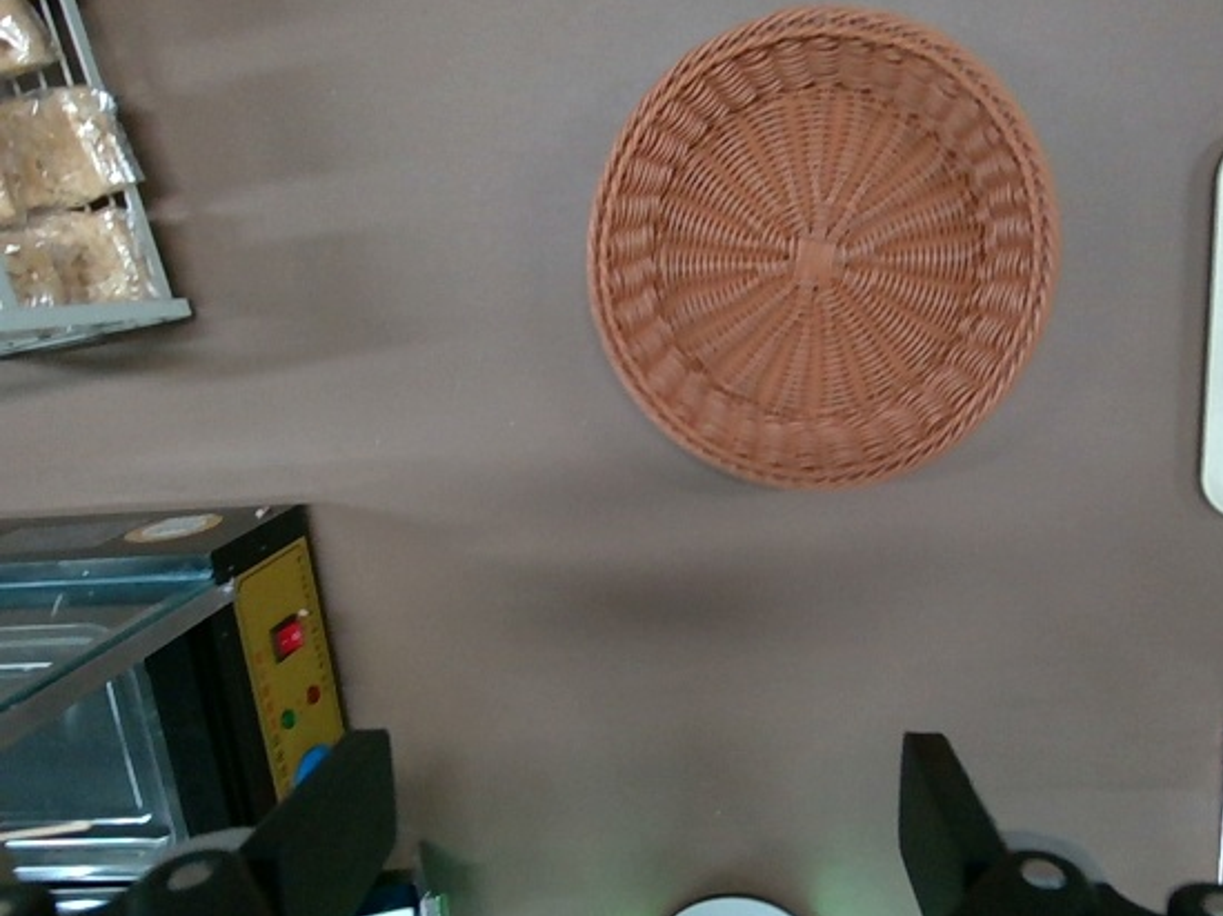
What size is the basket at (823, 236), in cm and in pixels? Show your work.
Real size ≈ 29.0 cm
Opposite edges: (823, 7), (823, 485)
Size in the image = 485 − 7 = 478 px
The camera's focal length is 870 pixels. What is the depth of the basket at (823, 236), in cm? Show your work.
Distance from the camera = focal length × real size ÷ size in the image = 870 × 29.0 ÷ 478 = 52.8 cm
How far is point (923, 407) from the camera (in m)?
0.578
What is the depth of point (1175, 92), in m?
0.549
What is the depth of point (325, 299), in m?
0.618
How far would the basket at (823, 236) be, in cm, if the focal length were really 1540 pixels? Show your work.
Distance from the camera = focal length × real size ÷ size in the image = 1540 × 29.0 ÷ 478 = 93.4 cm
